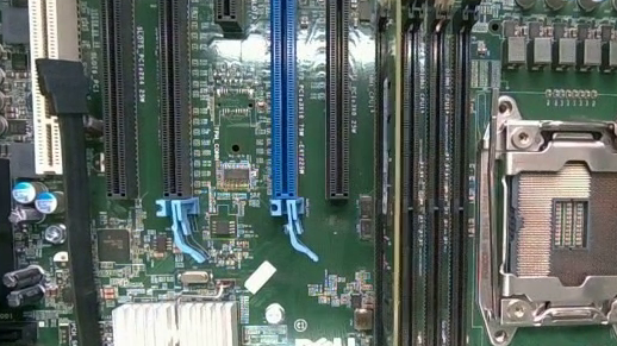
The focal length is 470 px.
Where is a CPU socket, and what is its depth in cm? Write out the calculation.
Location: (567, 188)
Endpoints: (566, 123), (566, 325)
Span in pixels = 325 - 123 = 202 px
True span ~ 8.3 cm
Depth = focal length * true span / span in pixels = 470 * 8.3 / 202 = 19.3 cm
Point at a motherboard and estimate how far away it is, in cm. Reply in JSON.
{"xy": [368, 146], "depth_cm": 18.6}
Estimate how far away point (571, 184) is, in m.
0.191
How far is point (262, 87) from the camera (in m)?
0.181
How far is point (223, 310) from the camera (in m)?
0.179
